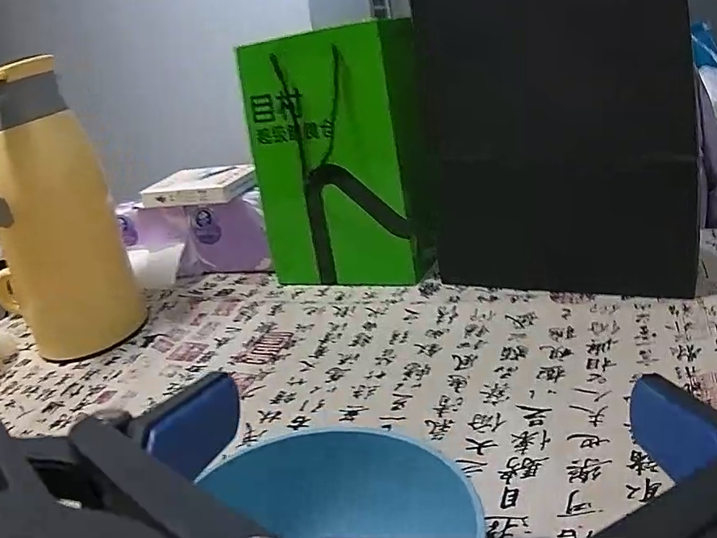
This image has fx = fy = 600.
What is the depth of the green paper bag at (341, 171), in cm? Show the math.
Actual size: about 27.6 cm
Endpoints: (322, 30), (357, 284)
Size in pixels = sqrt((357 - 322)^2 + (284 - 30)^2) = 256 px
Depth = focal length * actual size / size in pixels = 600 * 27.6 / 256 = 64.7 cm
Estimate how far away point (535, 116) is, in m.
0.527
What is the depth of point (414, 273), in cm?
63.9
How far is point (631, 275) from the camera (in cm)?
53.7
